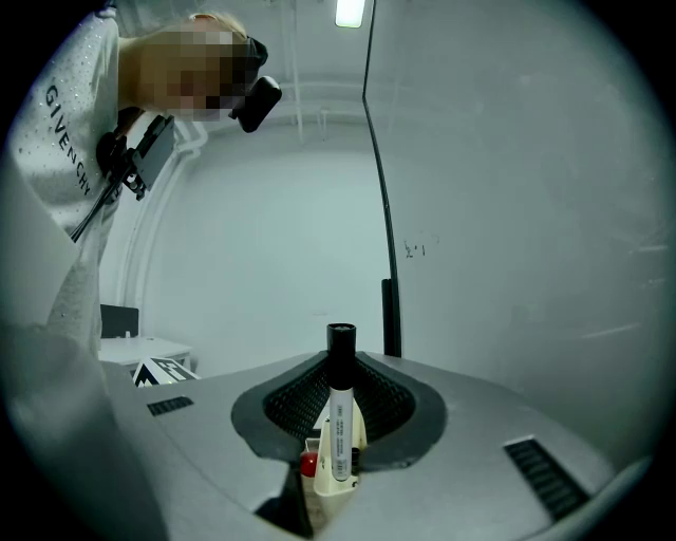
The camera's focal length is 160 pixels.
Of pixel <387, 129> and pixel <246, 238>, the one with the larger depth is pixel <246, 238>.
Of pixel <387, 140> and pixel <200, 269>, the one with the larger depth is pixel <200, 269>.
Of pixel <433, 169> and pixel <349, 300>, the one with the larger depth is pixel <349, 300>.
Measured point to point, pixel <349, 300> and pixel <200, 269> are 143.2 centimetres apart.
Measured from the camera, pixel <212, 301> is 119.8 centimetres away.
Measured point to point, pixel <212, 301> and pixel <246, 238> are 65.7 centimetres apart.
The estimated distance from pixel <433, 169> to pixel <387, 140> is 17.4 centimetres.
